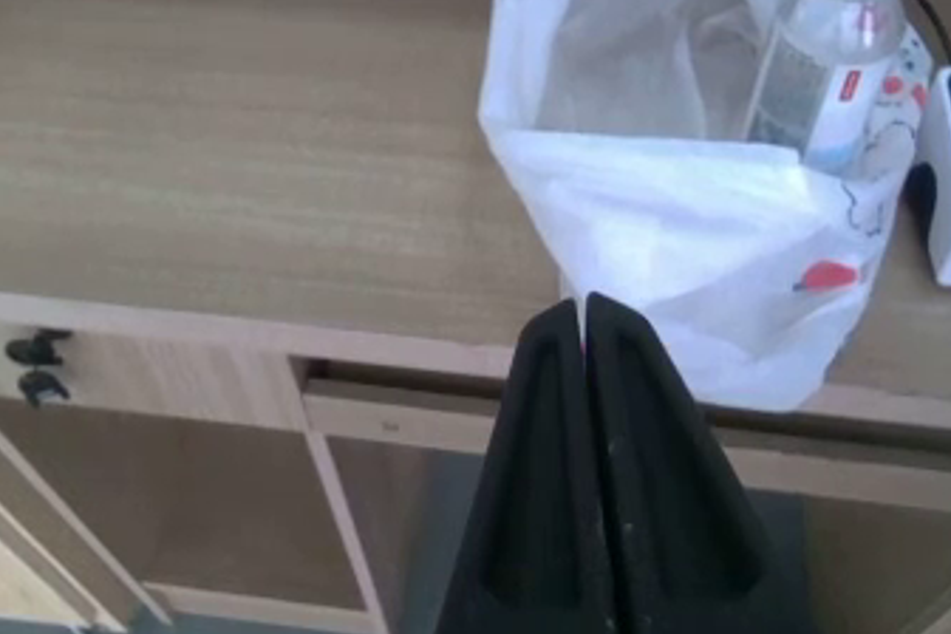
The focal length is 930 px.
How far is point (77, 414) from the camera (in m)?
0.829
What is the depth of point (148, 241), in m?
0.529
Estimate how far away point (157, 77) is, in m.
0.609
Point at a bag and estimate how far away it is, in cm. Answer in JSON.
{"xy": [725, 239], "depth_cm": 42.5}
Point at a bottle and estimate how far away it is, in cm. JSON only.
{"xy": [839, 26], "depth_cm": 39.4}
